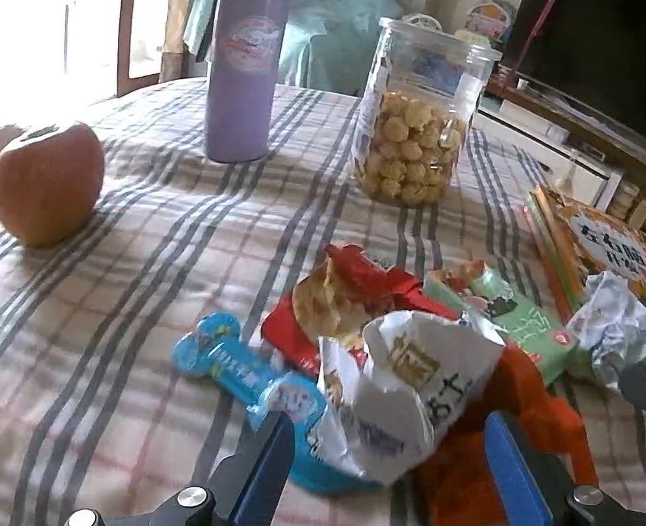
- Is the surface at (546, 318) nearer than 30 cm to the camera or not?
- yes
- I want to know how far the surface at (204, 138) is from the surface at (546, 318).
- 31.4 cm
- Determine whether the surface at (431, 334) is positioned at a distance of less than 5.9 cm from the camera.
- no
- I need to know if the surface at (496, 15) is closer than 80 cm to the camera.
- no
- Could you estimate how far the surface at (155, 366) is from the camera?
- 17.2 cm
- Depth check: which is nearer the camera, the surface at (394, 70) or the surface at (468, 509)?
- the surface at (468, 509)
